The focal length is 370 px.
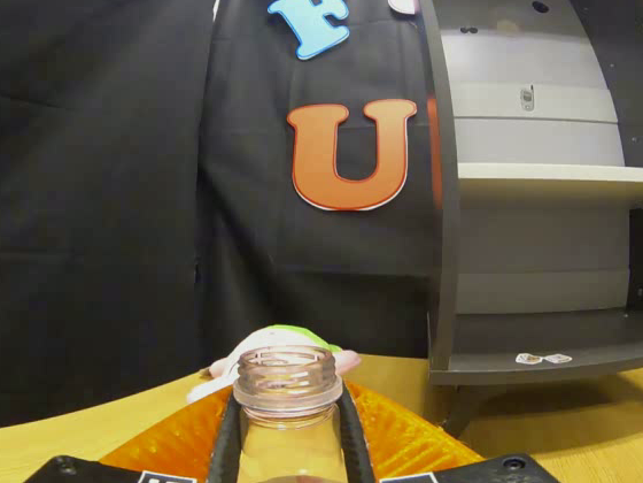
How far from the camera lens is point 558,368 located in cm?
25.8

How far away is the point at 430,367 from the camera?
0.301m

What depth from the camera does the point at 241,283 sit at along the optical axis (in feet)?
2.885

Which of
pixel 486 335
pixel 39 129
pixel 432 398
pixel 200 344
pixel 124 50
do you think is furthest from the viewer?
pixel 200 344

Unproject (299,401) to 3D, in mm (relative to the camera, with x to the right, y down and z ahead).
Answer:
(-6, 57, 106)

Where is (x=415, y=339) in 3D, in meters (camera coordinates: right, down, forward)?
(0.193, 0.230, 0.715)

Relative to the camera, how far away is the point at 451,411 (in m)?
0.312

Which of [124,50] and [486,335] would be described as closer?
[486,335]

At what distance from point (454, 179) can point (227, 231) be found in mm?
683

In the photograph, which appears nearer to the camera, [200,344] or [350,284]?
[350,284]

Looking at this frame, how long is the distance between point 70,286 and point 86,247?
0.104m

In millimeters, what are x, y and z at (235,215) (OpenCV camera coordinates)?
(-203, -69, 853)

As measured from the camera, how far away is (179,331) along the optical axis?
851mm

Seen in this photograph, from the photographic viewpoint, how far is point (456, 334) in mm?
409

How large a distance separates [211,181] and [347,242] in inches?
14.86

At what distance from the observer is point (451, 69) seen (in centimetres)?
54.5

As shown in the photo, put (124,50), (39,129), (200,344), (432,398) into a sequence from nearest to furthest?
(432,398)
(39,129)
(124,50)
(200,344)

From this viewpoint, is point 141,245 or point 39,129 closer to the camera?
point 39,129

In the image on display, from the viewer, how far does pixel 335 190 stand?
0.784 metres

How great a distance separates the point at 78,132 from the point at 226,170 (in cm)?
37.2

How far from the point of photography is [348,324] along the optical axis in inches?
30.29

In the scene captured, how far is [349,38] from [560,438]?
40.48 inches

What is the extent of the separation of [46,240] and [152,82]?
48.8 centimetres
